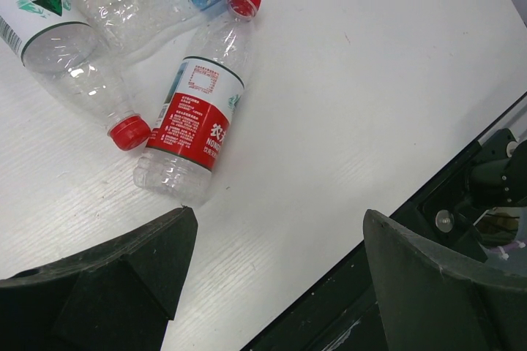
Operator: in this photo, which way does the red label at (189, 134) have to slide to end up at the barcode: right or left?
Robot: left
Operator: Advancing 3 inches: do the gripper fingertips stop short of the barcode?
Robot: Yep.
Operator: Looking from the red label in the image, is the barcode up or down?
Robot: up
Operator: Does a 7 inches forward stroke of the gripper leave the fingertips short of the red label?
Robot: Nope.
